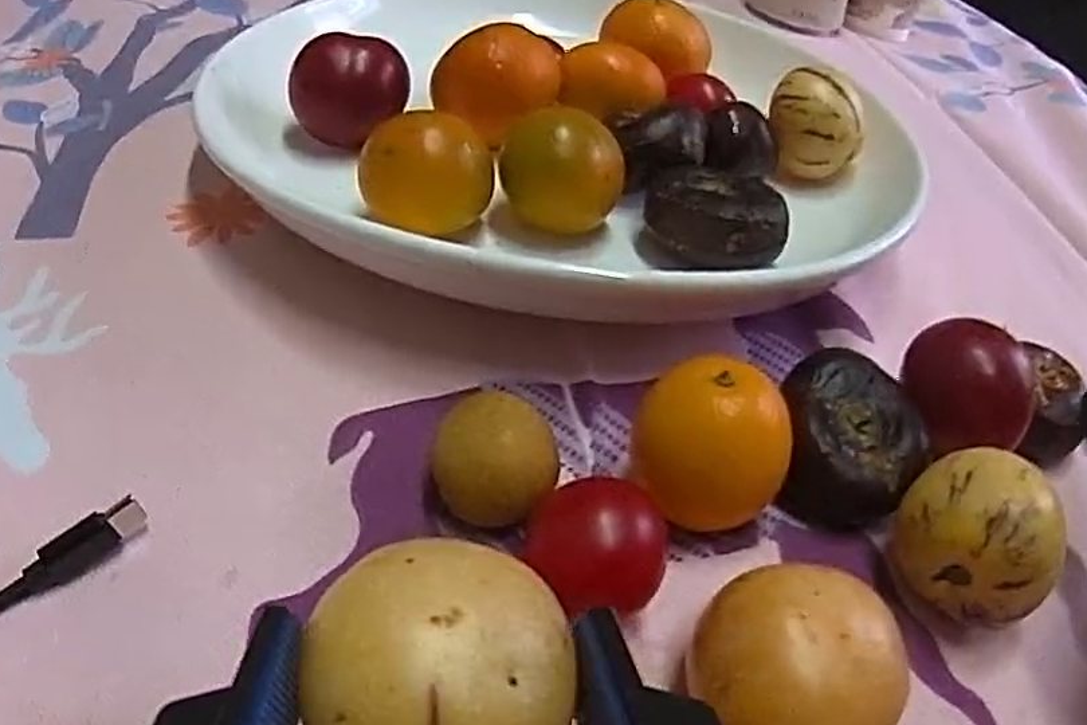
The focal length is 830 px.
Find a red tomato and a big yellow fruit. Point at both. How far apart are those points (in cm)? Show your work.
Red tomato: at (597, 535), depth ≈ 15.0 cm
Big yellow fruit: at (434, 673), depth ≈ 10.3 cm
Offset across the image ≈ 3.2 cm
Depth offset = 15.0 - 10.3 = 4.7 cm
Straight-line distance = √(offset across the image² + depth offset²) = √(3.2² + 4.7²) = 5.7 cm
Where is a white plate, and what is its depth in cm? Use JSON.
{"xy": [396, 7], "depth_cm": 33.7}
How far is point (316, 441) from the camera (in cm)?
19.5
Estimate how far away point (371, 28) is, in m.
0.33
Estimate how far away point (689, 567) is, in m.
0.17
